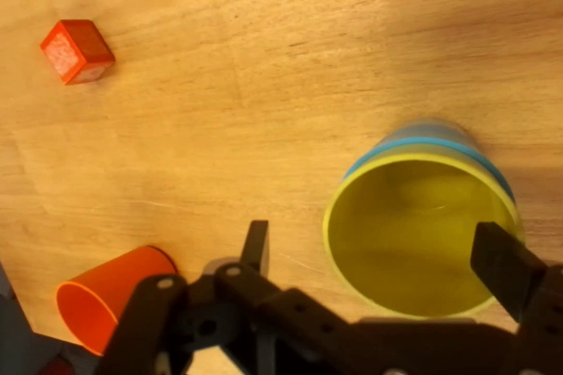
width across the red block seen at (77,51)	4.4 cm
